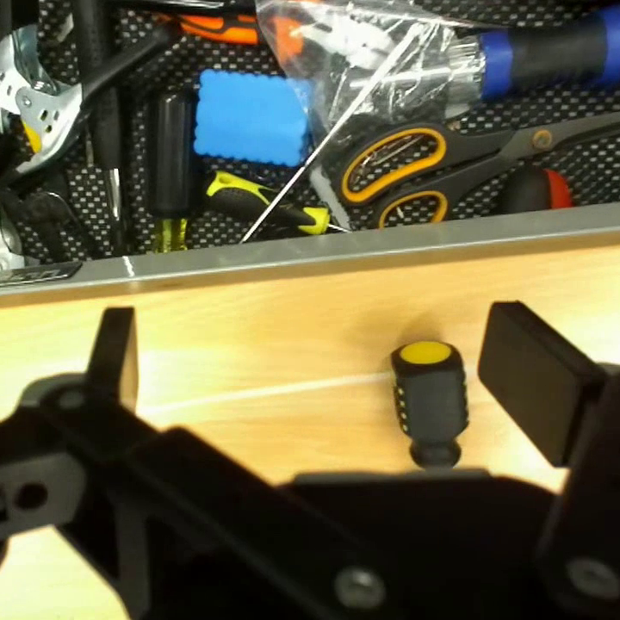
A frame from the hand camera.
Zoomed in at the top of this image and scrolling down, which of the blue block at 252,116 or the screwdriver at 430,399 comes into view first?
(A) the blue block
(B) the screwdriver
A
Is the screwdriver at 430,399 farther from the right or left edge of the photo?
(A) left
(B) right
A
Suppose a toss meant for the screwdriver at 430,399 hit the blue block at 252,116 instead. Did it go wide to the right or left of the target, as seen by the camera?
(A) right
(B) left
B
